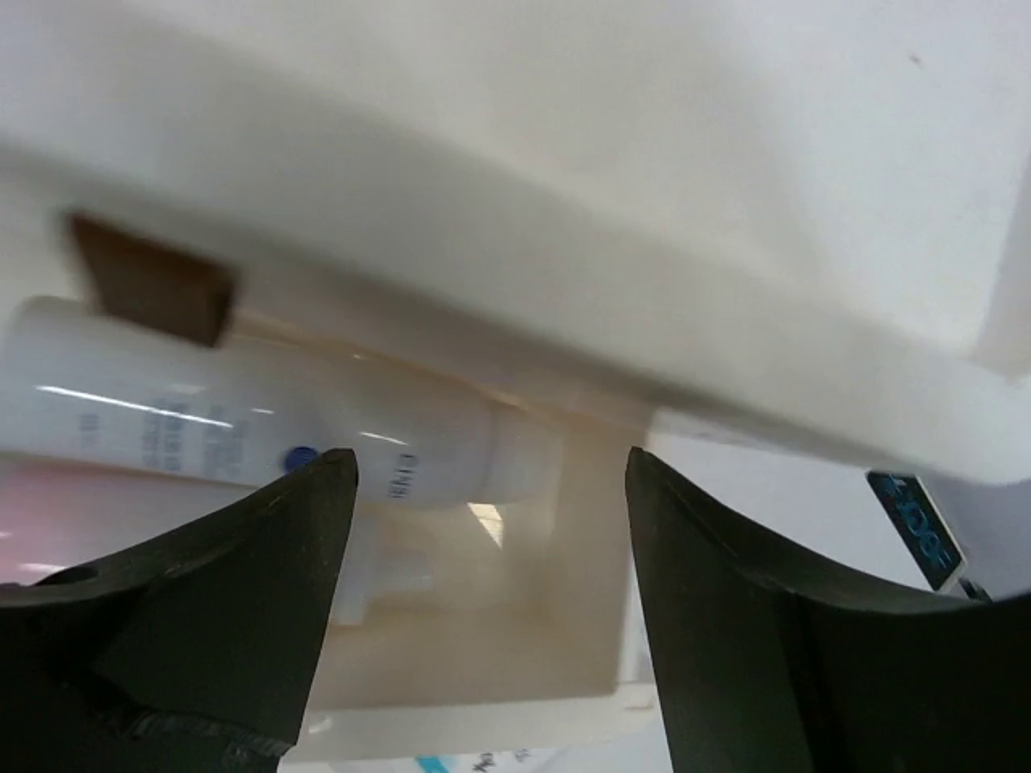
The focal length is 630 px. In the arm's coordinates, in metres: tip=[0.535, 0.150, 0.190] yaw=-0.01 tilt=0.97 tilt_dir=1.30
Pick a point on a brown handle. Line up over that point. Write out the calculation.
Brown handle: at (153, 279)
Where the gripper would land: (440, 454)
Error right in the picture: about -0.067 m
Error up in the picture: about 0.033 m
Picture right, in the arm's axes = (cos(yaw), sin(yaw)) = (cos(-0.01), sin(-0.01)) = (1.000, -0.010)
Picture up, in the arm's axes = (-sin(yaw), cos(yaw)) = (0.010, 1.000)
Move = error right * picture right + error up * picture up = -0.067 * (1.000, -0.010) + 0.033 * (0.010, 1.000) = (-0.067, 0.034) m
New position = tip + move = (0.535, 0.150) + (-0.067, 0.034) = (0.468, 0.184) m
Length of the move = sqrt((-0.067)^2 + 0.034^2) = 0.075 m
Lined up before the move (within 0.02 m)? 0.075 >= 0.02, so no
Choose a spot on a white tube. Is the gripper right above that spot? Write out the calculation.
White tube: at (244, 425)
Where the gripper would land: (440, 454)
Error right in the picture: about -0.056 m
Error up in the picture: about 0.008 m
Picture right, in the arm's axes = (cos(yaw), sin(yaw)) = (cos(-0.01), sin(-0.01)) = (1.000, -0.010)
Picture up, in the arm's axes = (-sin(yaw), cos(yaw)) = (0.010, 1.000)
Move = error right * picture right + error up * picture up = -0.056 * (1.000, -0.010) + 0.008 * (0.010, 1.000) = (-0.056, 0.009) m
New position = tip + move = (0.535, 0.150) + (-0.056, 0.009) = (0.479, 0.159) m
Length of the move = sqrt((-0.056)^2 + 0.009^2) = 0.057 m
Lined up (within 0.02 m)? 0.057 >= 0.02, so no
